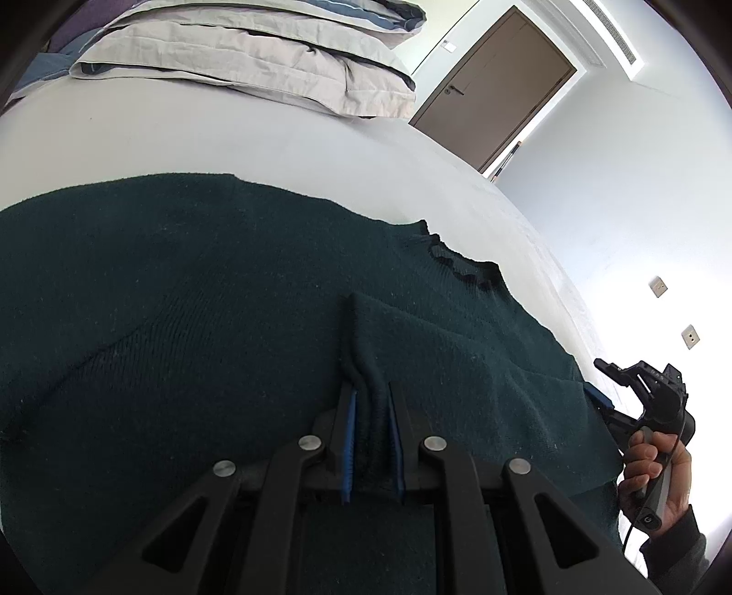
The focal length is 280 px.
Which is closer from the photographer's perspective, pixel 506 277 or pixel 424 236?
pixel 424 236

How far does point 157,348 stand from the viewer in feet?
0.243

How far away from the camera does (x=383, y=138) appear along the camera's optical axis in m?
0.453

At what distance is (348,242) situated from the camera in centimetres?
16.5

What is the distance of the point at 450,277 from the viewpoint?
21.2cm

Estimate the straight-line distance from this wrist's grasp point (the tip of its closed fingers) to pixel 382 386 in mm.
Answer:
20

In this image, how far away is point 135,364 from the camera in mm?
66

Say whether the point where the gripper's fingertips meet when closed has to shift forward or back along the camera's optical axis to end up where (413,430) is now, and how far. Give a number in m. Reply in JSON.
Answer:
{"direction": "back", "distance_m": 0.046}

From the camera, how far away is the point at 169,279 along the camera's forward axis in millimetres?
89

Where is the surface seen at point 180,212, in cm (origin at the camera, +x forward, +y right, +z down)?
(10.5, -8.8, -4.9)

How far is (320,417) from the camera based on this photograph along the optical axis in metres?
0.089

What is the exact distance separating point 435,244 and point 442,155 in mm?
658

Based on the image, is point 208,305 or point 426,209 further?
point 426,209

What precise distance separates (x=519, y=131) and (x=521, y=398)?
9.128 feet

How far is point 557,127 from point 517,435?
2.687 meters

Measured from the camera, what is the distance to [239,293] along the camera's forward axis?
106 mm

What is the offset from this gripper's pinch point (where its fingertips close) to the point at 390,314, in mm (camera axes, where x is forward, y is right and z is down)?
(11, 12, -35)

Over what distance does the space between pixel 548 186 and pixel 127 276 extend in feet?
7.547

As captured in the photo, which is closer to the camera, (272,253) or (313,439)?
(313,439)

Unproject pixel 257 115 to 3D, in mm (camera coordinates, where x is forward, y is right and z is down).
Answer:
(255, -132, -240)

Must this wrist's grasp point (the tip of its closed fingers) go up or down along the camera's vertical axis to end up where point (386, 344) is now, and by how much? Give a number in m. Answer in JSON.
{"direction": "up", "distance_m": 0.021}

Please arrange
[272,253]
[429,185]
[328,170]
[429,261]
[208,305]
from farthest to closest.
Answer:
[429,185] → [328,170] → [429,261] → [272,253] → [208,305]

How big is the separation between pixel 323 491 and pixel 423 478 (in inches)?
1.05

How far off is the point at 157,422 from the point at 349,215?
0.162 m

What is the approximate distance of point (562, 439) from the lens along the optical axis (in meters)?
0.173

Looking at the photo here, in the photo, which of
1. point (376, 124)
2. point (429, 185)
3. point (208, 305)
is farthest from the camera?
point (376, 124)

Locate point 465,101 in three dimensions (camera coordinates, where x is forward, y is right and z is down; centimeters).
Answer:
(178.6, 85.1, -184.1)
